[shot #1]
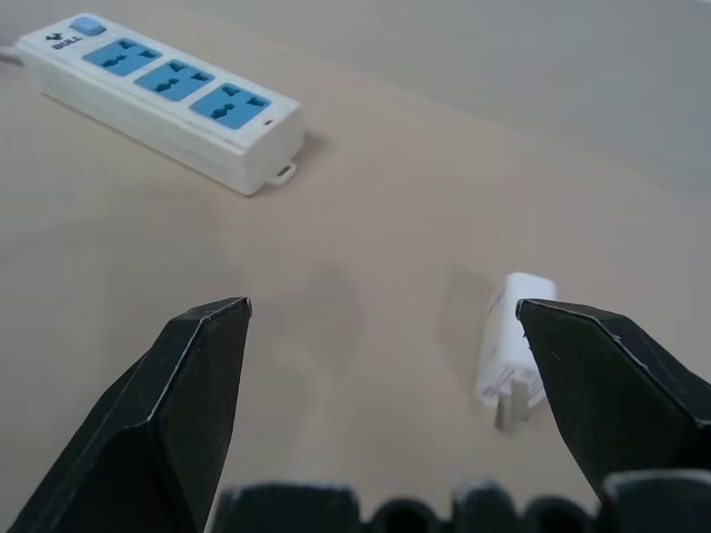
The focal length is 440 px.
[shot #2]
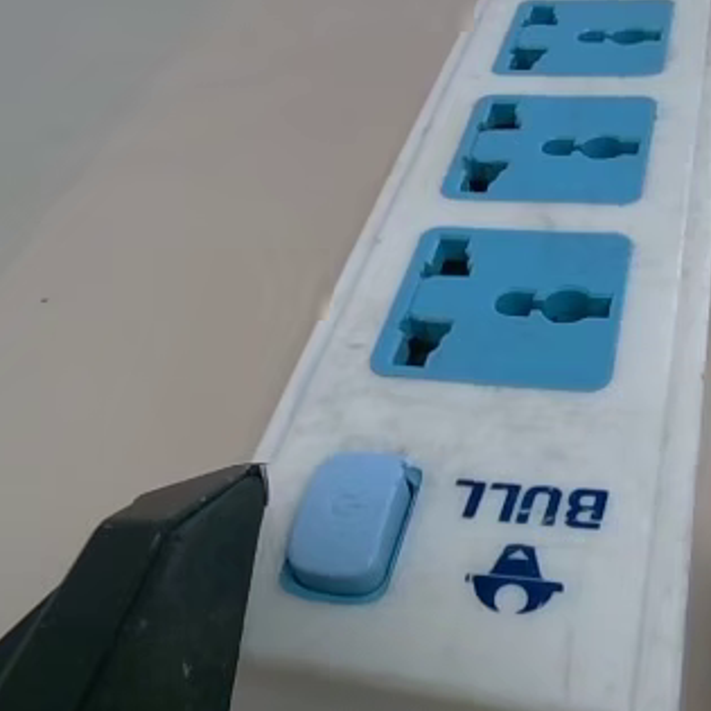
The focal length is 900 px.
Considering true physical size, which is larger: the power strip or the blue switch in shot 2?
the power strip
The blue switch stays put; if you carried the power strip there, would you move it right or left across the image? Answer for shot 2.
left
